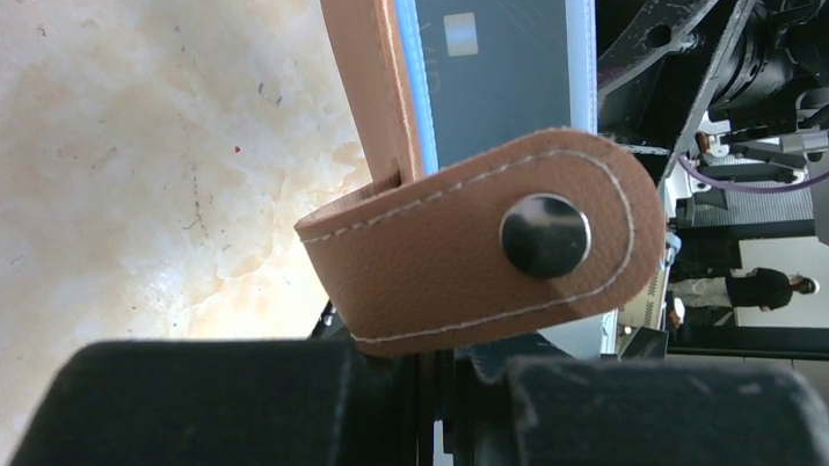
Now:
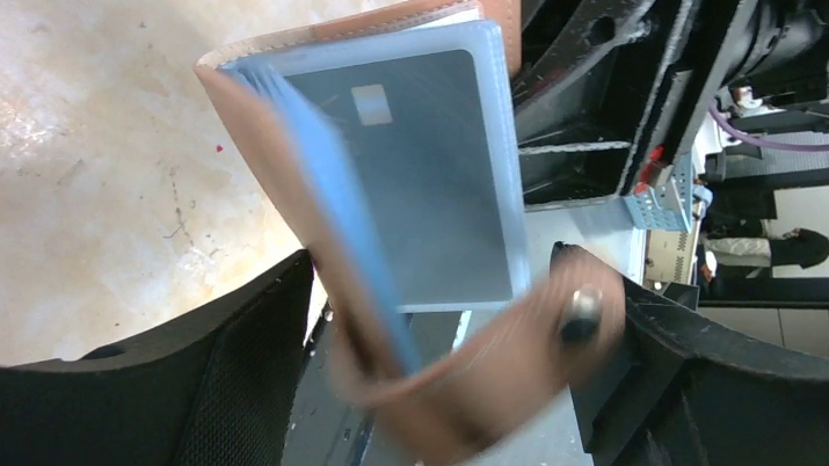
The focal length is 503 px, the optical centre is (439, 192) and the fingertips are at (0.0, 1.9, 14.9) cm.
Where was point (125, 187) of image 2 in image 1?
[152, 176]
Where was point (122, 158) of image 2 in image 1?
[151, 149]
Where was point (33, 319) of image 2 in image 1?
[59, 293]
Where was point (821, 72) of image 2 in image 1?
[791, 108]
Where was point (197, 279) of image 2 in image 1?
[210, 272]
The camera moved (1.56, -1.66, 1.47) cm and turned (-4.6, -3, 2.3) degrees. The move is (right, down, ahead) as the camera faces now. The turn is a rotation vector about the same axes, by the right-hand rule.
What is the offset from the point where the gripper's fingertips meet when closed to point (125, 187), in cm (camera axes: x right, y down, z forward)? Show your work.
In image 1: (152, 176)
Lens distortion: small
With the camera's turn undone = (152, 176) rotated by (4.6, 3, -2.3) degrees = (183, 147)
Disparity in x = 183 - 125 = 58 px
Pixels from centre = 183 - 439 = -256 px
Depth = (focal length * move right - pixels from centre * move ahead) / disparity = (503 * 1.56 - (-256) * 1.47) / 58 = (784.68 - (-376.32)) / 58 = 1161 / 58 = 20.0 cm
Right of the camera = (x - centre x) * depth / focal length = (125 - 439) * 20.0 / 503 = -12.5 cm
Down from the camera = (y - centre y) * depth / focal length = (187 - 192) * 20.0 / 503 = -0.2 cm
From the fingertips = (right, down, depth) - fingertips = (-12.5, -0.2, 20.0) - (0.0, 1.9, 14.9) = (-12.5, -2.1, 5.1) cm
Between the fingers? no
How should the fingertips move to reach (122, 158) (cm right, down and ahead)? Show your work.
In image 1: (151, 149)
Lens distortion: small
With the camera's turn undone = (151, 149) rotated by (4.6, 3, -2.3) degrees = (180, 121)
Disparity in x = 180 - 122 = 58 px
Pixels from centre = 180 - 439 = -259 px
Depth = (focal length * move right - pixels from centre * move ahead) / disparity = (503 * 1.56 - (-259) * 1.47) / 58 = (784.68 - (-380.73)) / 58 = 1165.41 / 58 = 20.1 cm
Right of the camera: about -12.8 cm
Down from the camera: about -1.4 cm
From the fingertips = (right, down, depth) - fingertips = (-12.8, -1.4, 20.1) - (0.0, 1.9, 14.9) = (-12.8, -3.3, 5.2) cm
Between the fingers? no
